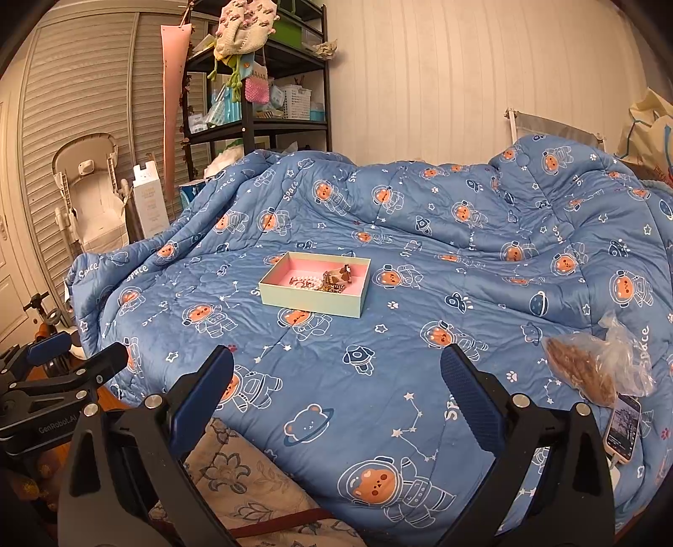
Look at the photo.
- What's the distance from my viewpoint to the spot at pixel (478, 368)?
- 33 centimeters.
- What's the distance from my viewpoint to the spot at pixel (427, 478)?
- 20 centimeters.
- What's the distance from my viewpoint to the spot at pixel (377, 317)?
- 45 centimeters.
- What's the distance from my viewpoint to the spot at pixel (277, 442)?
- 25 centimeters.
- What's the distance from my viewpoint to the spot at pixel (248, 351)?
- 38 centimeters.
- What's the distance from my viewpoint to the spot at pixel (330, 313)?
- 47 centimeters.
